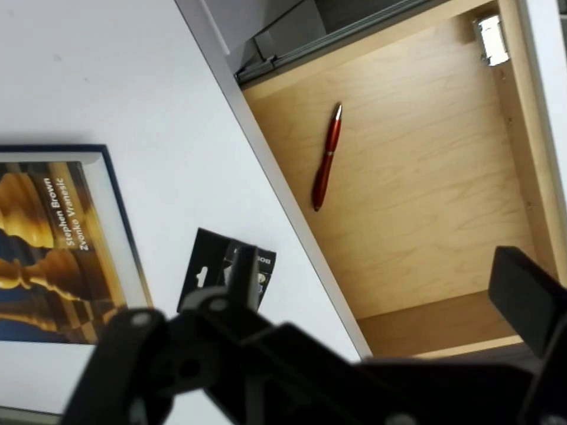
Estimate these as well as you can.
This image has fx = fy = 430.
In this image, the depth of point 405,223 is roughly 20.5 inches.
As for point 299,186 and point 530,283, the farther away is point 299,186.
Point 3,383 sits 21.2 inches from the camera.
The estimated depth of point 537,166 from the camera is 14.9 inches.
